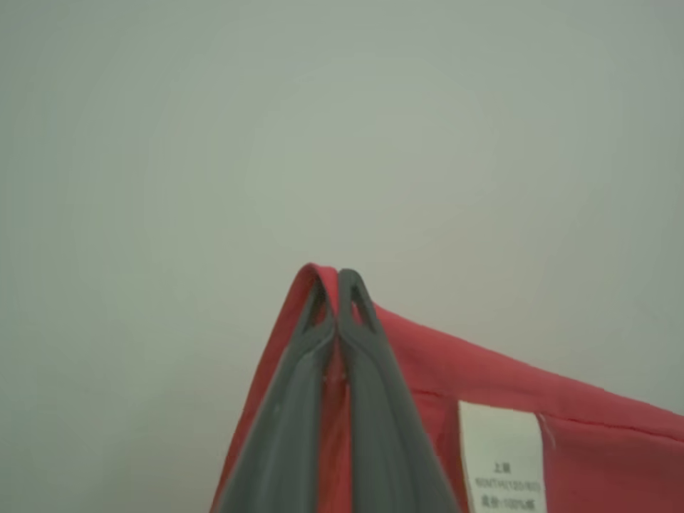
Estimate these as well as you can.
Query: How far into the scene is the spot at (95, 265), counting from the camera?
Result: 19.6 centimetres
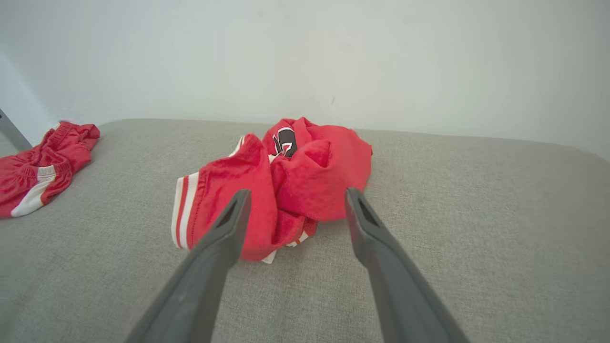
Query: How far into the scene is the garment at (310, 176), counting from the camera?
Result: 18.5 centimetres
